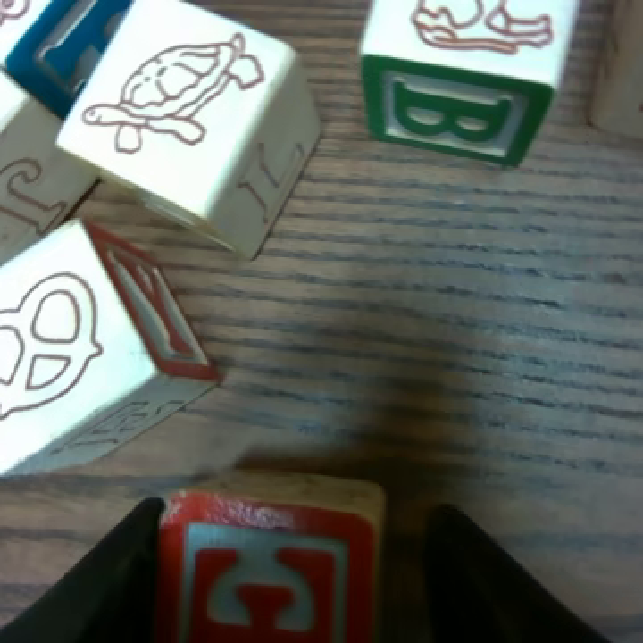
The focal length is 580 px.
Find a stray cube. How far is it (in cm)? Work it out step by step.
Location: (192, 124)
Endpoints: (100, 64), (301, 170)
Size in the image = sqrt((301 - 100)**2 + (170 - 64)**2) = 227 px
True size ~ 3.8 cm
Distance from the camera = focal length * true size / size in the image = 580 * 3.8 / 227 = 9.7 cm
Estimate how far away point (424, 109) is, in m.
0.097
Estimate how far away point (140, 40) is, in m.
0.092
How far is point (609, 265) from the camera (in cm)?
10.4
